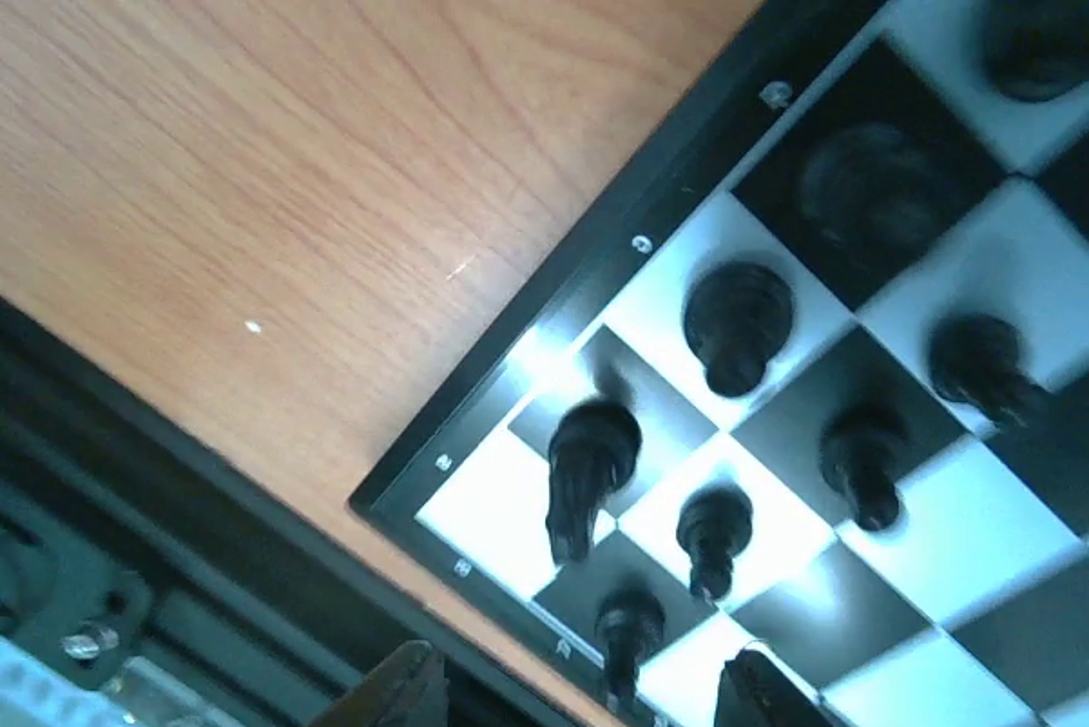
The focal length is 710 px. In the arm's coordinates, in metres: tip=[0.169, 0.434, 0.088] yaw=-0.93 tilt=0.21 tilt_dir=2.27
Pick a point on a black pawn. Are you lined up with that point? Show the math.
Black pawn: pixel (714, 526)
Going straight down, the gripper lands at: (649, 479)
Error right in the picture ~ 0.014 m
Error up in the picture ~ -0.005 m
Picture right, in the arm's axes = (cos(yaw), sin(yaw)) = (cos(-0.93), sin(-0.93)) = (0.598, -0.802)
Picture up, in the arm's axes = (-sin(yaw), cos(yaw)) = (0.802, 0.598)
Move = error right * picture right + error up * picture up = 0.014 * (0.598, -0.802) + (-0.005) * (0.802, 0.598) = (0.004, -0.014) m
New position = tip + move = (0.169, 0.434) + (0.004, -0.014) = (0.173, 0.420) m
Length of the move = sqrt(0.004**2 + (-0.014)**2) = 0.015 m
Lined up (within 0.02 m)? 0.015 < 0.02, so yes
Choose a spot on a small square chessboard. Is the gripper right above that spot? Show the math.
Small square chessboard: pixel (975, 635)
Going straight down, the gripper lands at: (649, 479)
Error right in the picture ~ 0.068 m
Error up in the picture ~ -0.029 m
Picture right, in the arm's axes = (cos(yaw), sin(yaw)) = (cos(-0.93), sin(-0.93)) = (0.598, -0.802)
Picture up, in the arm's axes = (-sin(yaw), cos(yaw)) = (0.802, 0.598)
Move = error right * picture right + error up * picture up = 0.068 * (0.598, -0.802) + (-0.029) * (0.802, 0.598) = (0.017, -0.072) m
New position = tip + move = (0.169, 0.434) + (0.017, -0.072) = (0.186, 0.362) m
Length of the move = sqrt(0.017**2 + (-0.072)**2) = 0.074 m
Lined up (within 0.02 m)? 0.074 >= 0.02, so no
